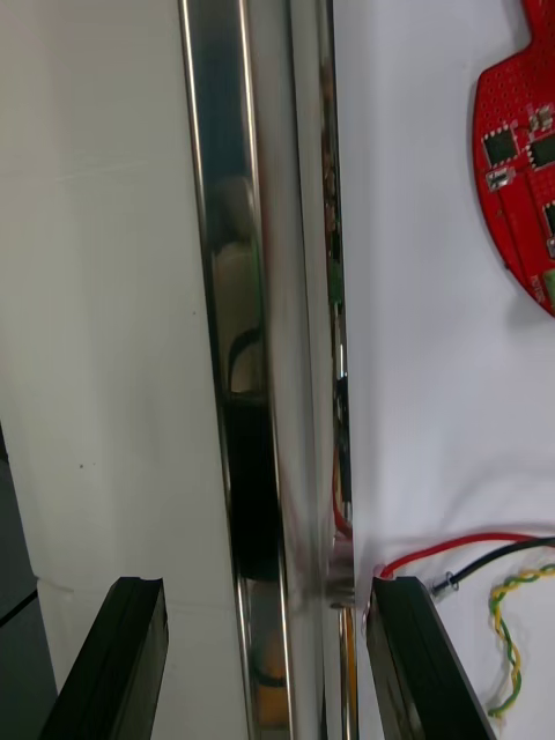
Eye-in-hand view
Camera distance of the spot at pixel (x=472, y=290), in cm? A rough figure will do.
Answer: 10 cm.
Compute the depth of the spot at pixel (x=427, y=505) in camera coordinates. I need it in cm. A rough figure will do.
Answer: 12 cm.
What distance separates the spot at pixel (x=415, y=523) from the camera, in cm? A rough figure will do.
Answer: 12 cm.
